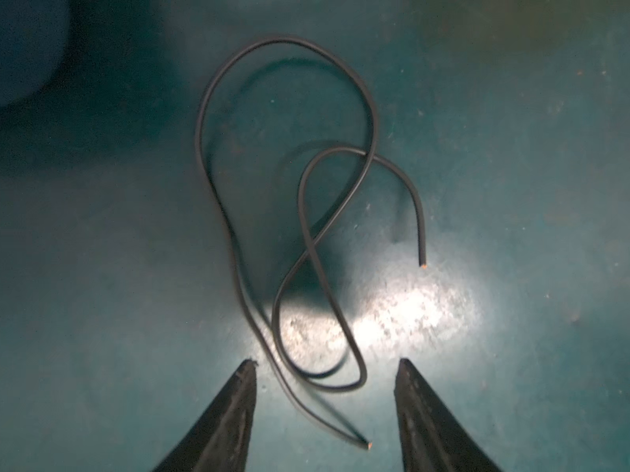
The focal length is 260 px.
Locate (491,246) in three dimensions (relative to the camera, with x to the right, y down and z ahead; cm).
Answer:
(9.4, 0.5, 13.7)

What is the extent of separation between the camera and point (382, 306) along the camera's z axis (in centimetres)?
14.2

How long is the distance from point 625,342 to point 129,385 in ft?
0.903

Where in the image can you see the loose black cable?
[197, 135]

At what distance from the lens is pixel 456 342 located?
0.145m

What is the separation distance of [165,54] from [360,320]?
15.7cm

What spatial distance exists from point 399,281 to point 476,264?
0.042 m

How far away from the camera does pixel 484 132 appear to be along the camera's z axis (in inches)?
5.10

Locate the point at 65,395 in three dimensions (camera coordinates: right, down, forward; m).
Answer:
(-0.133, 0.080, 0.148)

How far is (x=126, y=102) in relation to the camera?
127 millimetres

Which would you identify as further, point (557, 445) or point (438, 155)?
point (557, 445)

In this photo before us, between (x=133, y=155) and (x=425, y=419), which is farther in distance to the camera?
(x=133, y=155)

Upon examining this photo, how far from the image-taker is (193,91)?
0.416 feet

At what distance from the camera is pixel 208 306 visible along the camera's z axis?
5.57 inches

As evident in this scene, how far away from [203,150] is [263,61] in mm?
49

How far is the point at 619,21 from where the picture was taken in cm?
12.2

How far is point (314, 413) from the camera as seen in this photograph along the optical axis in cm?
15.0

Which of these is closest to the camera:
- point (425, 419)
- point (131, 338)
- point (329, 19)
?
point (425, 419)
